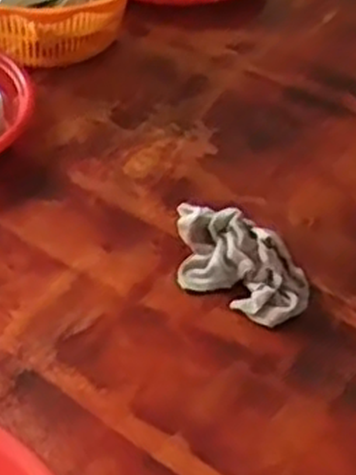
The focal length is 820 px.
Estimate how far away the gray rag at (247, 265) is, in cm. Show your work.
Edge pixels: (177, 231), (310, 294)
True size ≈ 11.1 cm
Apparent size = √((310 - 177)² + (294 - 231)²) = 147 px
Depth = focal length × true size / apparent size = 820 × 11.1 / 147 = 61.9 cm
